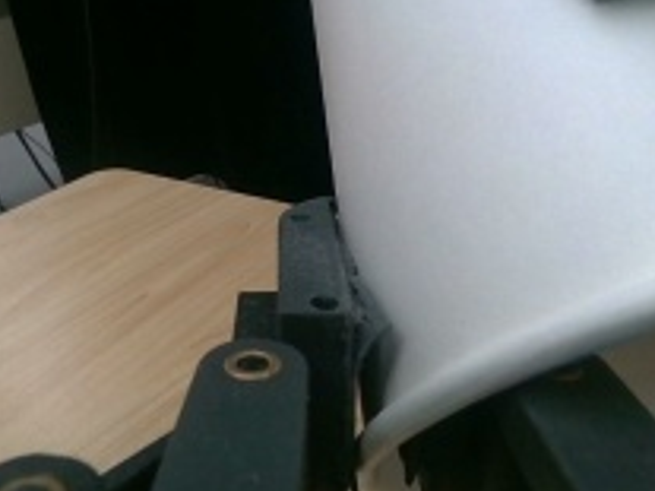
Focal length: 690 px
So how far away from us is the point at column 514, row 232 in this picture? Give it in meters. 0.075
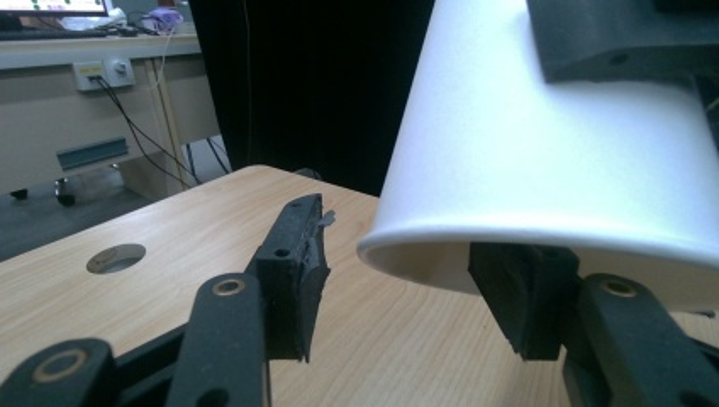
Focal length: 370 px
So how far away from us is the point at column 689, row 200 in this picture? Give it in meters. 0.067
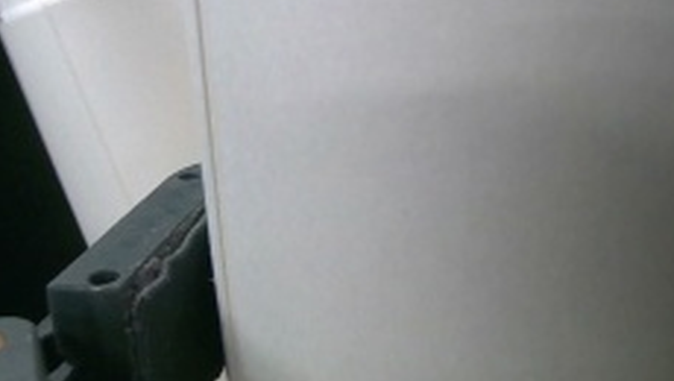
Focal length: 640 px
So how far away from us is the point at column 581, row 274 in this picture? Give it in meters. 0.054
